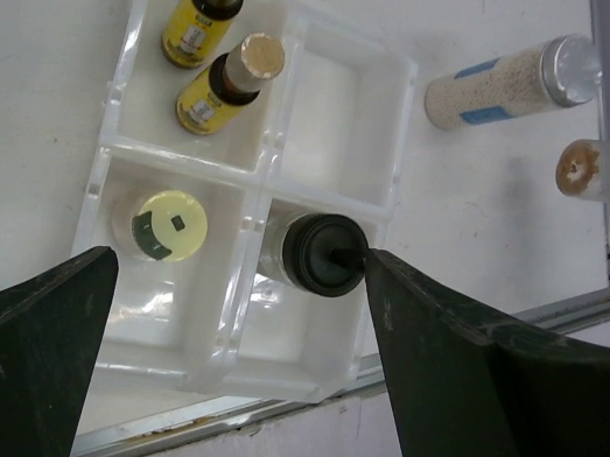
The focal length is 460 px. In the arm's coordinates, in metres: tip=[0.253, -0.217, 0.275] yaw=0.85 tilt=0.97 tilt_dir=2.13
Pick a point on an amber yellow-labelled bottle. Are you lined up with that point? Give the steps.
Amber yellow-labelled bottle: at (210, 4)
Spot straight below the gripper: (155, 238)
Error right in the image ≈ 0.030 m
Error up in the image ≈ 0.150 m
Image right, in the arm's axes = (cos(yaw), sin(yaw)) = (cos(0.85), sin(0.85)) = (0.660, 0.751)
Image up, in the arm's axes = (-sin(yaw), cos(yaw)) = (-0.751, 0.660)
Move = error right · image right + error up · image up = 0.030 · (0.660, 0.751) + 0.150 · (-0.751, 0.660) = (-0.093, 0.122) m
Goal = tip + move = (0.253, -0.217) + (-0.093, 0.122) = (0.160, -0.095) m
Distance to move = √((-0.093)² + 0.122²) = 0.153 m
Lined up (within 0.02 m)? 0.153 ≥ 0.02, so no
